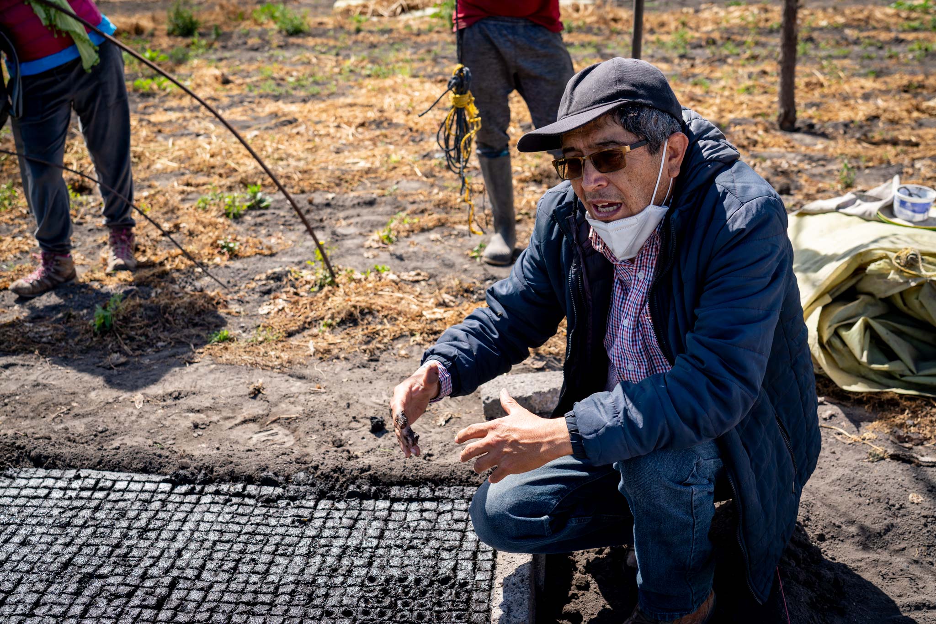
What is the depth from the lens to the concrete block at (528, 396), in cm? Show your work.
Opposite edges: (480, 398), (559, 393)
Physical size across the line of sight: about 35.9 cm
Size in the image = sqrt((559 - 480)^2 + (398 - 393)^2) = 79 px
Focal length: about 770 px
Depth = focal length * physical size / size in the image = 770 * 35.9 / 79 = 349.9 cm
